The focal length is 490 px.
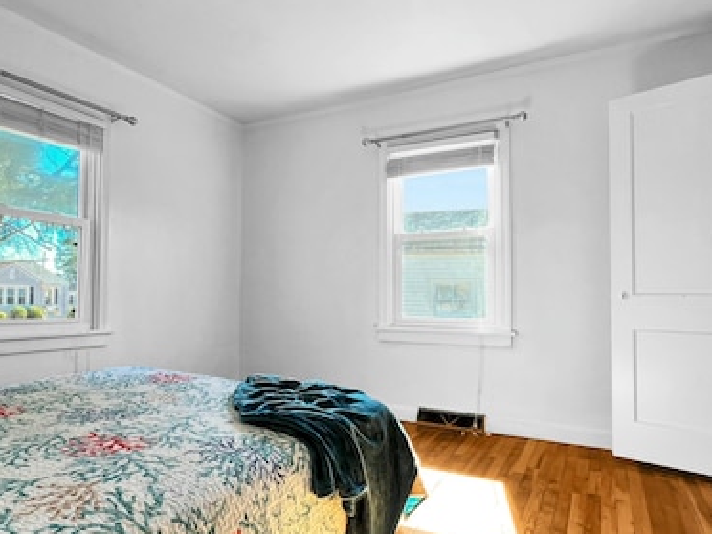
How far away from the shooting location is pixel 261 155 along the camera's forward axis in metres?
4.51

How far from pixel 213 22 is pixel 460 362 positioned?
2.80 meters

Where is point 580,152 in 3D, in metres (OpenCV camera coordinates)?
(1.48, -0.76, 3.40)

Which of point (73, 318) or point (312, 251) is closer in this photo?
point (73, 318)

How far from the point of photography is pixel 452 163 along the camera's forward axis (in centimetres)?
377

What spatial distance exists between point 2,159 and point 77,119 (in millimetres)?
533

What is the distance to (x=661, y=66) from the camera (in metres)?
3.23

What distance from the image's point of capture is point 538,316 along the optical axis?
3456 millimetres

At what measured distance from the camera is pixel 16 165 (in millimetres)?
2806

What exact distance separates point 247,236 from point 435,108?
6.53 ft

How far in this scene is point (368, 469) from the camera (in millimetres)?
1570

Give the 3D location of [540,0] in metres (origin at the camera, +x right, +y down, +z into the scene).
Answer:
(1.00, -1.45, 2.80)

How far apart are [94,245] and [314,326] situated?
1.85 metres

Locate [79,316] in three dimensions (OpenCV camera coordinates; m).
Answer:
(-1.82, 0.33, 3.11)

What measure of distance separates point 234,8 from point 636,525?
3.25 m

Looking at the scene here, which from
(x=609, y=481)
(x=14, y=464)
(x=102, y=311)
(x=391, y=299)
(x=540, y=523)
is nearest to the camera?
(x=14, y=464)

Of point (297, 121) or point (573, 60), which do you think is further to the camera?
point (297, 121)

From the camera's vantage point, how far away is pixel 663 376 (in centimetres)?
288

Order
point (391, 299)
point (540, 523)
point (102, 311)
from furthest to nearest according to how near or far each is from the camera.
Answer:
point (391, 299) > point (102, 311) > point (540, 523)

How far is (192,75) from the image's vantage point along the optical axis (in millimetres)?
3585

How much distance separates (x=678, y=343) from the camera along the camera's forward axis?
9.34 ft

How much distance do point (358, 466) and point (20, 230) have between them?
2.54m

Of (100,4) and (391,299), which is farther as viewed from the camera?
(391,299)
